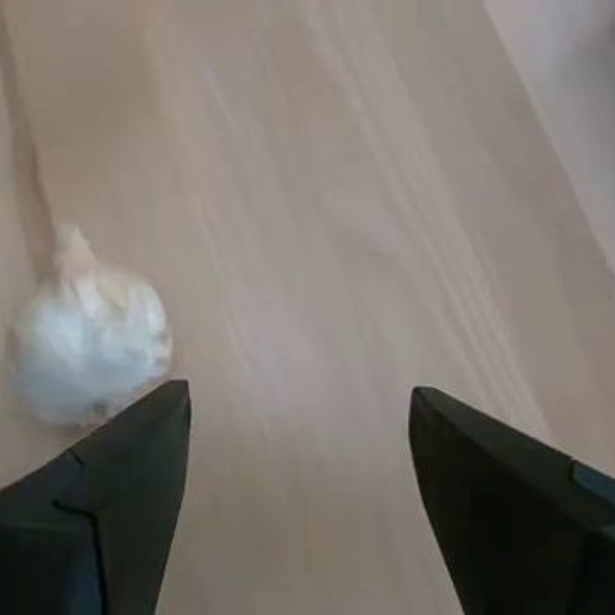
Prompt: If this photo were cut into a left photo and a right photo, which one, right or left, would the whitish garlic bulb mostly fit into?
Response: Left.

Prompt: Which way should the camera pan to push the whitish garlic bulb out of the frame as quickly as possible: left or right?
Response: Right.

